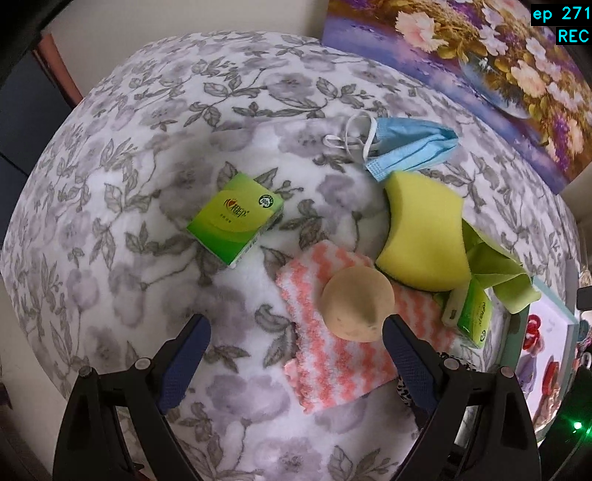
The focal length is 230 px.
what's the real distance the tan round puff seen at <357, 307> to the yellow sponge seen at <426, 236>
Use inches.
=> 2.9 inches
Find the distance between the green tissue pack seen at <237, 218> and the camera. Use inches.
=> 6.3 inches
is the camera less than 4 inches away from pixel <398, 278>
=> No
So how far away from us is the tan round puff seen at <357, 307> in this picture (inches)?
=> 5.1 inches
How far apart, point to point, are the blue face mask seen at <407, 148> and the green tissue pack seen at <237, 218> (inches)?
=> 5.8 inches
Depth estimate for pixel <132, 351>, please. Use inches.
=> 6.0 inches
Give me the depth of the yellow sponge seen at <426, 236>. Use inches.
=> 5.7 inches
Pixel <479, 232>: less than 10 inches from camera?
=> Yes
